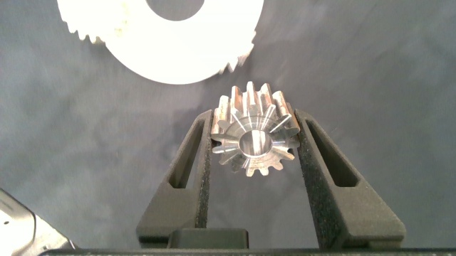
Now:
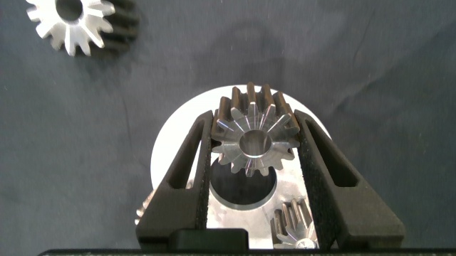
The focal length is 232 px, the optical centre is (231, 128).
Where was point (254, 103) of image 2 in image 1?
moved
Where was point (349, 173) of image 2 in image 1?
on the gripper
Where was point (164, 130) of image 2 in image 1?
out of view
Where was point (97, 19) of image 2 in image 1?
out of view
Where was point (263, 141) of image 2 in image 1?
moved
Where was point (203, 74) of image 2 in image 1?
out of view
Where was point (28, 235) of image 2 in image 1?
out of view
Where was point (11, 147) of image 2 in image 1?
out of view
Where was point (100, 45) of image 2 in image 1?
out of view
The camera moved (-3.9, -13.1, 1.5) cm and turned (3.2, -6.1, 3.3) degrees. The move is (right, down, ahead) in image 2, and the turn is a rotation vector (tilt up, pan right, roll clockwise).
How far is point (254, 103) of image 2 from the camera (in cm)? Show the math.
Match in image 1: it moved, so can't triangulate
Estimated depth ≈ 10.2 cm
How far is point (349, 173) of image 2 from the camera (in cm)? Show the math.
Match in image 1: it moves with the camera, so can't triangulate
Estimated depth ≈ 8.1 cm
